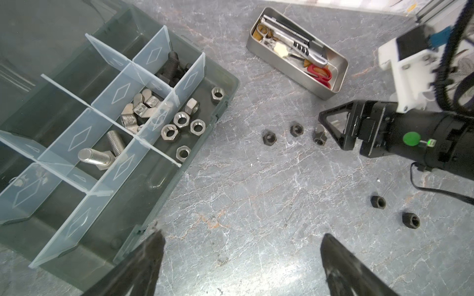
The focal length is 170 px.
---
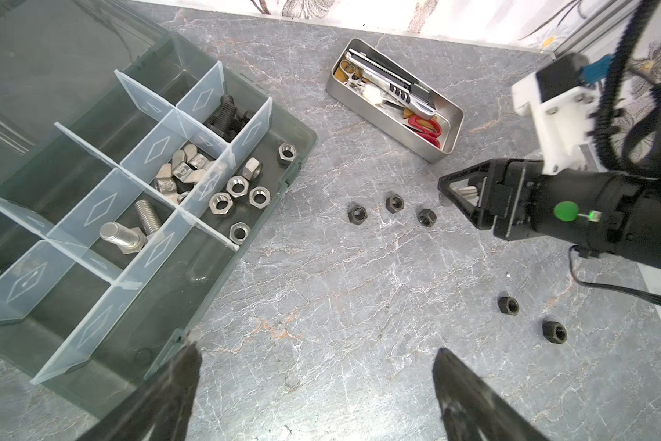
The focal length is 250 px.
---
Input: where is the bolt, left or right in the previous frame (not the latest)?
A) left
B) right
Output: A
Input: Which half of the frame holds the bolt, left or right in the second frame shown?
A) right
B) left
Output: B
